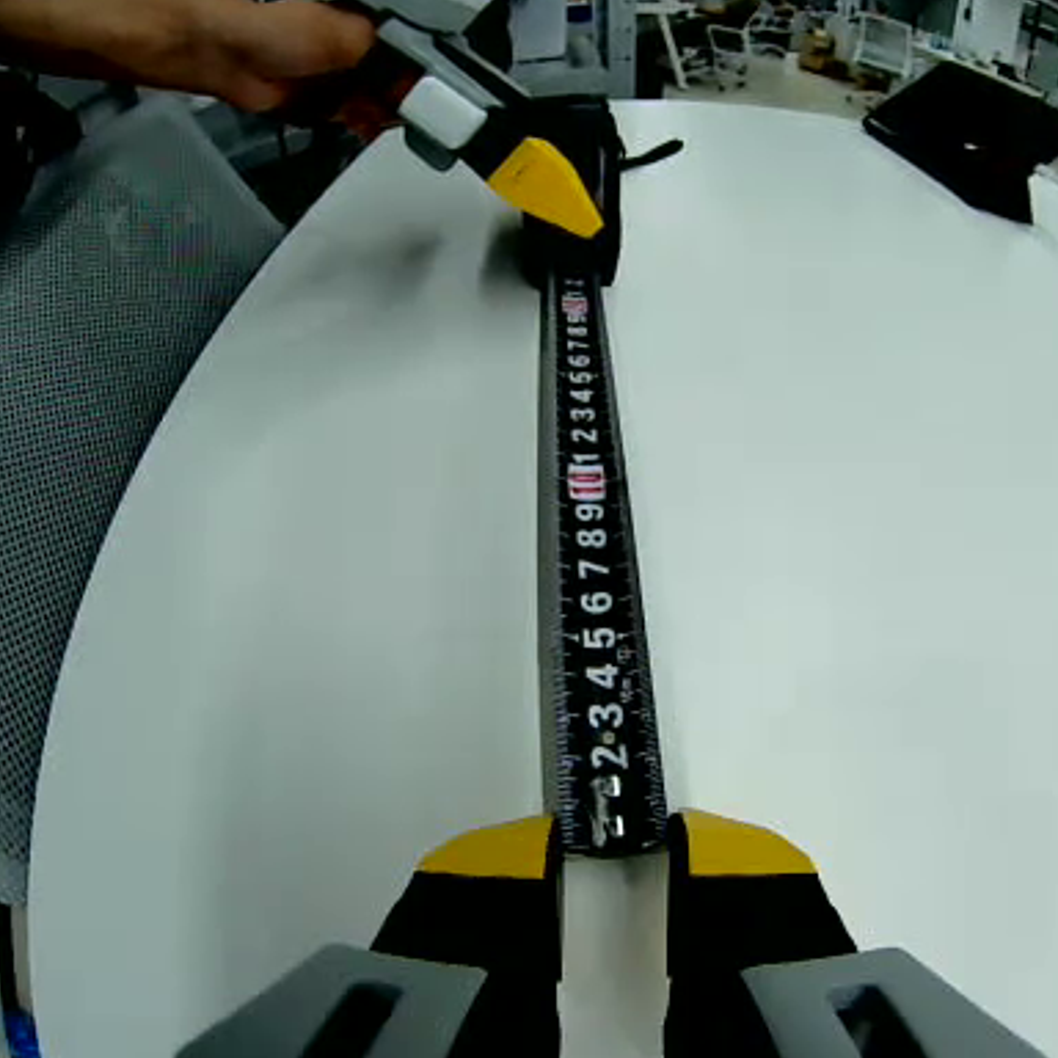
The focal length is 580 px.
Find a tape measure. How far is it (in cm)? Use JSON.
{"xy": [602, 750], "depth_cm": 12.0}
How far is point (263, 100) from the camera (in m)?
0.18
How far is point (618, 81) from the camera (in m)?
0.81
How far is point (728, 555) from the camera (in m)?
0.17
